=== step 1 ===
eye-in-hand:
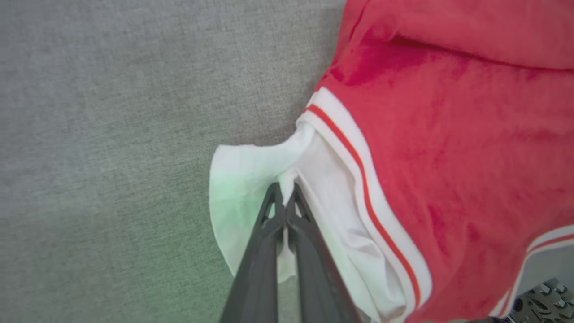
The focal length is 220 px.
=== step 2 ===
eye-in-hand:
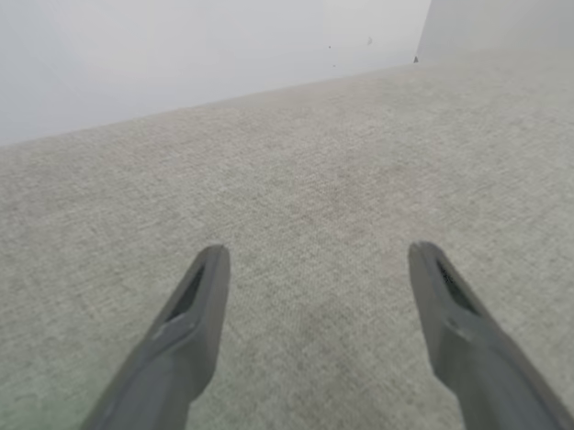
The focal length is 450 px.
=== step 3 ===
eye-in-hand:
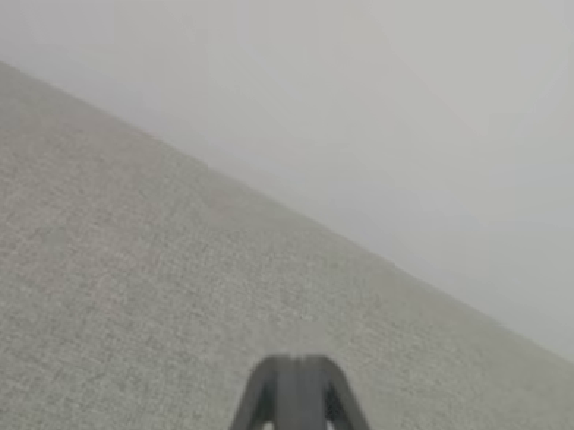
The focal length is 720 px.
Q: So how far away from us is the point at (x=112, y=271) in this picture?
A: ~12.5 in.
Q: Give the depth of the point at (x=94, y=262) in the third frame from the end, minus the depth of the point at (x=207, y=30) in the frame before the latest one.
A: -10.8 in.
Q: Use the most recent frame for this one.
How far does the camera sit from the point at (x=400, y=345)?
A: ~14.7 in.
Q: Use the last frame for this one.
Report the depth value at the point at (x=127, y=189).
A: ~15.4 in.
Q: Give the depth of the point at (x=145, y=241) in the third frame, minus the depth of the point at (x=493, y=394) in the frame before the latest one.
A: 11.3 in.
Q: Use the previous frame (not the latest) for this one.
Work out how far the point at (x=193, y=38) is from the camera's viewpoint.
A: ~14.6 in.
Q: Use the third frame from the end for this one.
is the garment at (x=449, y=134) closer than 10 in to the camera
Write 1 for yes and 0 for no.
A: 1
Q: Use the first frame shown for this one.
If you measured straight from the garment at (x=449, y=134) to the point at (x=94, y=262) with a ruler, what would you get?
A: ~7.7 in.
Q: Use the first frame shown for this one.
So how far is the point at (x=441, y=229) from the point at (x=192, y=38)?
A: ~6.6 in.
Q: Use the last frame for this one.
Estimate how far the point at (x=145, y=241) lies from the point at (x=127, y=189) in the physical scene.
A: ~2.1 in.
